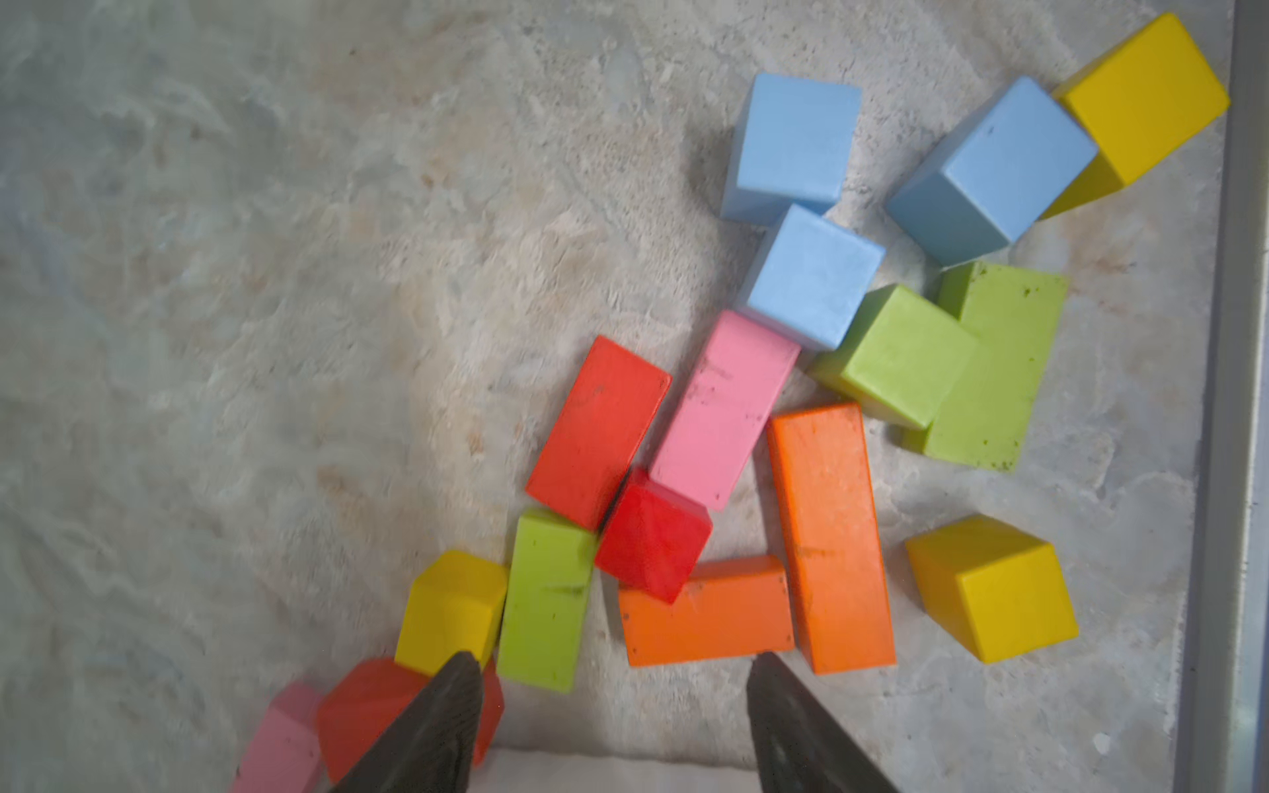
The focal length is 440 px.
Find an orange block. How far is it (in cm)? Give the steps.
Position in the image: (817, 439)
Opposite edges: (812, 409), (850, 669)
Size in pixels = sqrt((850 - 812)**2 + (669 - 409)**2) = 263 px
Physical size ~ 8.7 cm
Distance from the camera = focal length * physical size / size in pixels = 440 * 8.7 / 263 = 14.6 cm
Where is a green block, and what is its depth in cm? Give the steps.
Position in the image: (552, 557)
Opposite edges: (533, 685), (559, 517)
Size in pixels = sqrt((559 - 533)**2 + (685 - 517)**2) = 170 px
Physical size ~ 6.1 cm
Distance from the camera = focal length * physical size / size in pixels = 440 * 6.1 / 170 = 15.8 cm
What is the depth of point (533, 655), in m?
0.163
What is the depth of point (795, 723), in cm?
7.1
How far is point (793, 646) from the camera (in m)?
0.157
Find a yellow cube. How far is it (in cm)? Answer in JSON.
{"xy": [989, 573], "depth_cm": 13.5}
